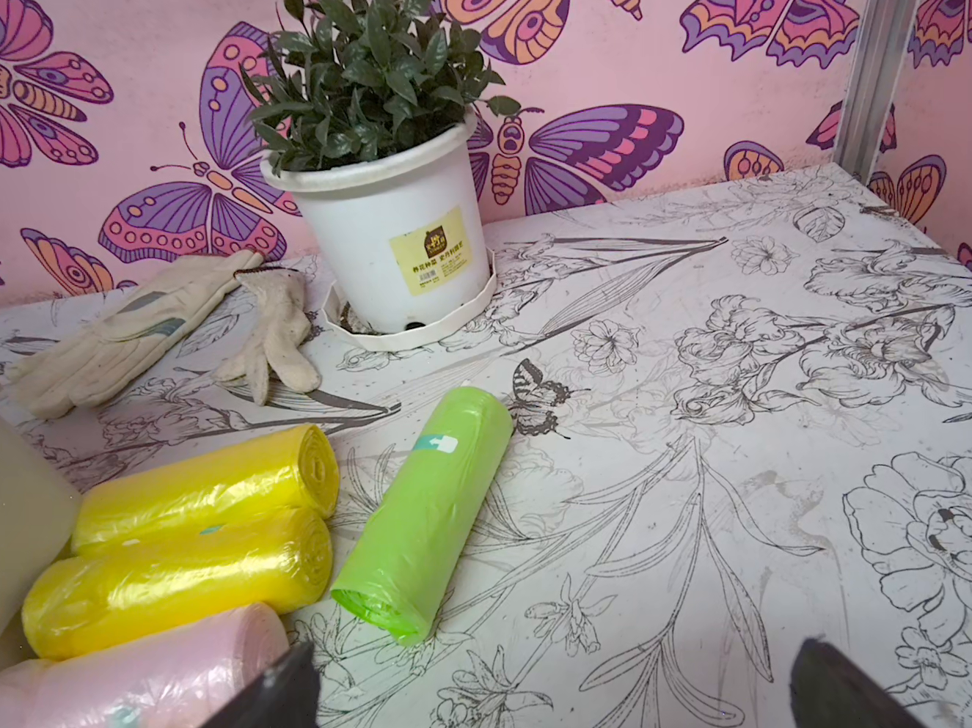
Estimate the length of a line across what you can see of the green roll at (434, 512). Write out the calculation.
Real size ≈ 4.7 cm
Opposite edges: (389, 487), (469, 532)
Size in the image = √((469 - 389)² + (532 - 487)²) = 92 px
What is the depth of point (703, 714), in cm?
21.3
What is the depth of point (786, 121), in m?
0.56
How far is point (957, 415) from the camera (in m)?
0.30
